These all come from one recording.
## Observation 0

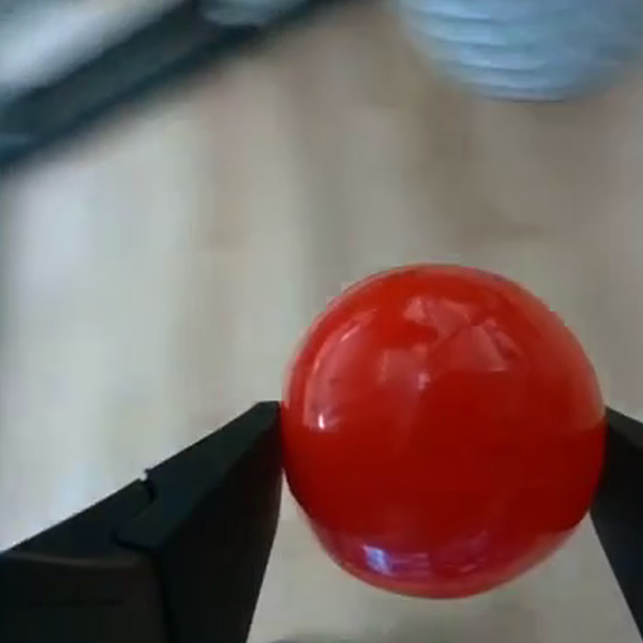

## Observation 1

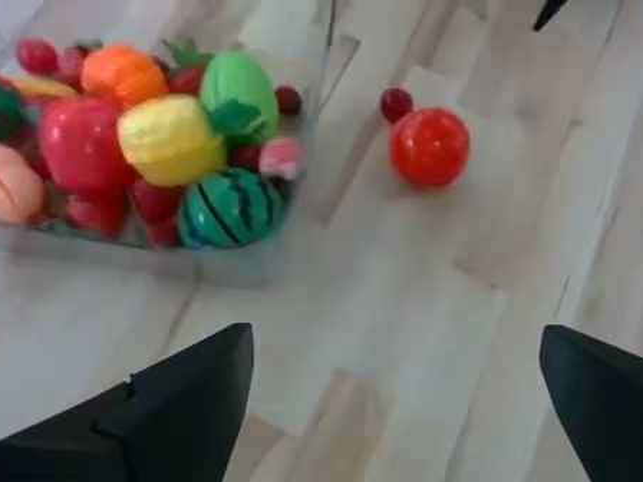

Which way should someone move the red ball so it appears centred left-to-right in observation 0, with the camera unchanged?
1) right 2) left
2
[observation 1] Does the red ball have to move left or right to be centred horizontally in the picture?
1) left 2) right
1
